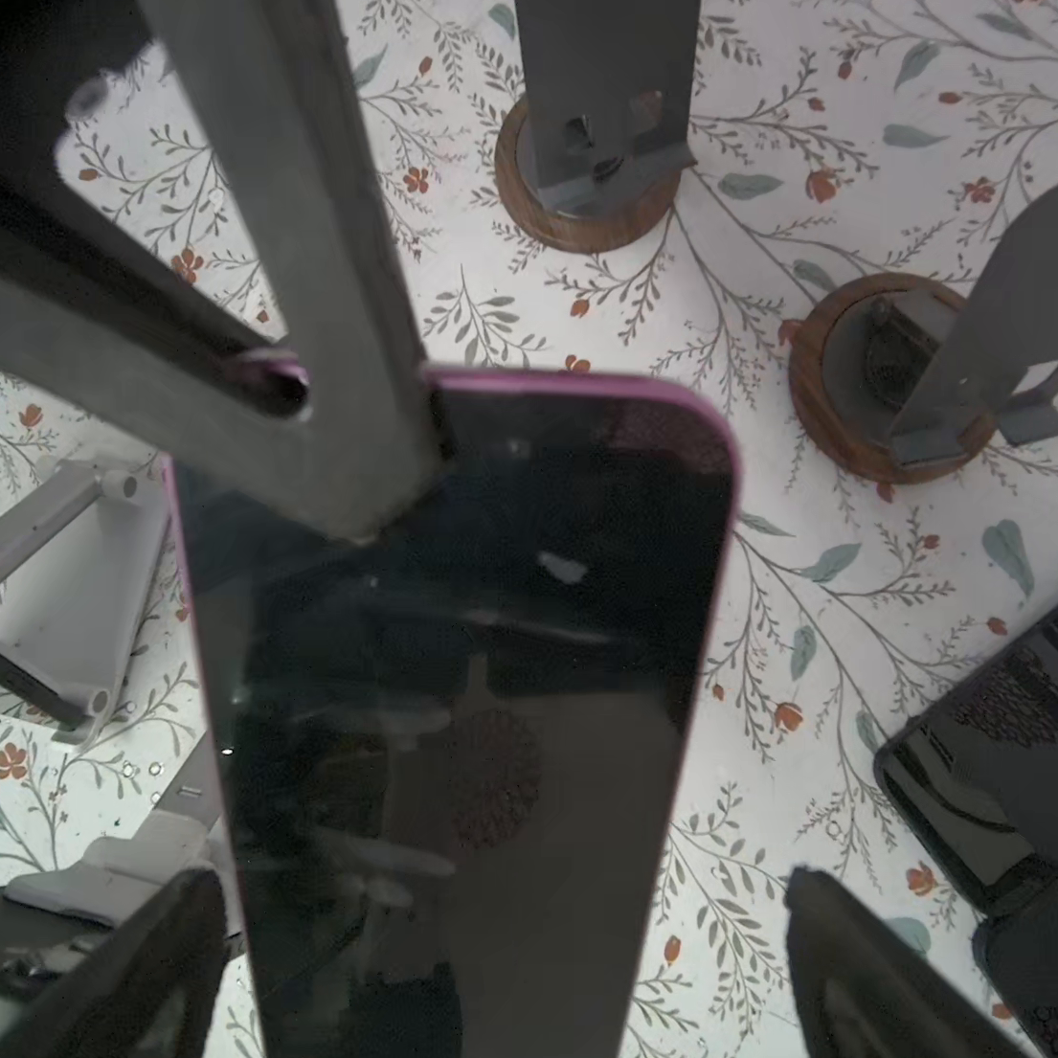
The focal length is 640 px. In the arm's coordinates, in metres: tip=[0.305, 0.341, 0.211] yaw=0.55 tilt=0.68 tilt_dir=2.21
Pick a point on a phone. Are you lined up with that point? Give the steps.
Phone: at (458, 729)
Where the gripper would land if lowered vertically: (503, 887)
Offset right in the picture ≈ -0.005 m
Offset up in the picture ≈ 0.024 m
Picture right, in the arm's axes = (cos(yaw), sin(yaw)) = (cos(0.55), sin(0.55)) = (0.853, 0.523)
Picture up, in the arm's axes = (-sin(yaw), cos(yaw)) = (-0.523, 0.853)
Move = offset right × picture right + offset up × picture up = -0.005 × (0.853, 0.523) + 0.024 × (-0.523, 0.853) = (-0.017, 0.018) m
Target = tip + move = (0.305, 0.341) + (-0.017, 0.018) = (0.288, 0.359) m
Length of the move = √((-0.017)² + 0.018²) = 0.025 m
Lined up (within 0.02 m)? 0.025 ≥ 0.02, so no
